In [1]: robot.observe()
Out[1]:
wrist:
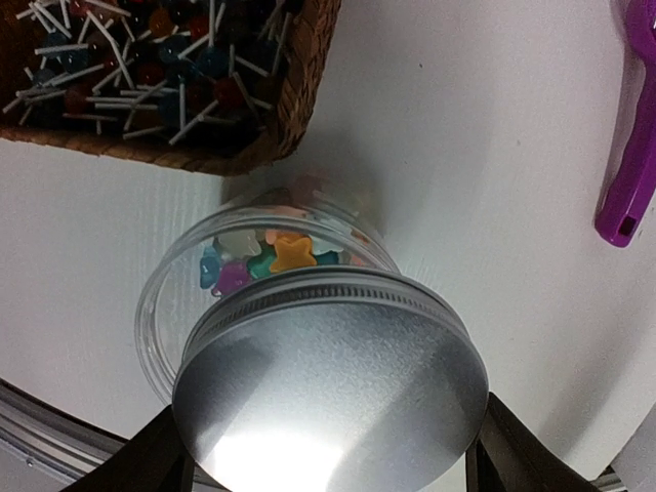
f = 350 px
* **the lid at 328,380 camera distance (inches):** 3
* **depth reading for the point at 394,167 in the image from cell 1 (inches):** 7
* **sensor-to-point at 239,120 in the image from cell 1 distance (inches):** 6
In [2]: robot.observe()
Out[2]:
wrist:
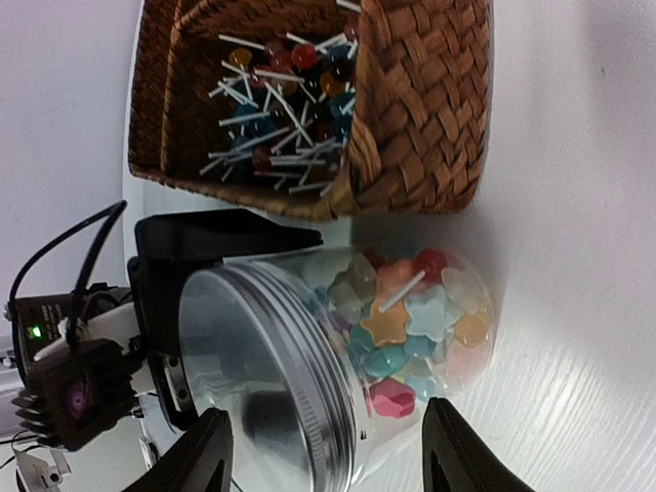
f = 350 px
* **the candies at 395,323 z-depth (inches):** 4
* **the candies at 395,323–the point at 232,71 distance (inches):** 7
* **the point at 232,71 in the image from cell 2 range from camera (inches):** 8
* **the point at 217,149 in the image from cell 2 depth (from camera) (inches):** 8
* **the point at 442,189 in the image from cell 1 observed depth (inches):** 7
